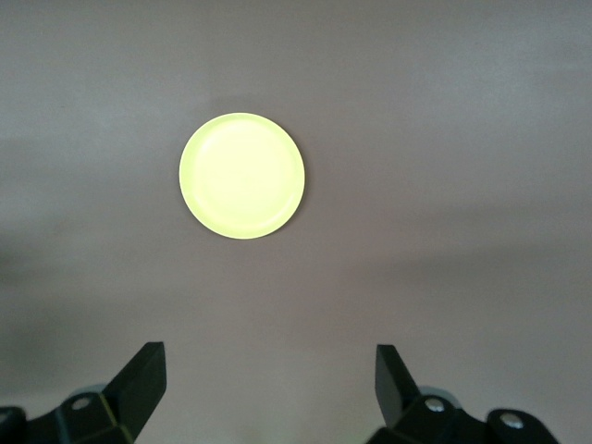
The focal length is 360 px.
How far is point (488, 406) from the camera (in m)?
0.608
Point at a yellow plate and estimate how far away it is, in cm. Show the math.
Pixel: (241, 168)
Edges: (241, 113), (241, 238)
Size in the image = 238 − 113 = 125 px
Physical size ≈ 18.3 cm
Distance = focal length × physical size / size in the image = 360 × 18.3 / 125 = 52.7 cm
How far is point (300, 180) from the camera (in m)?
0.526
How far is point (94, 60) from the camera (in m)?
0.507
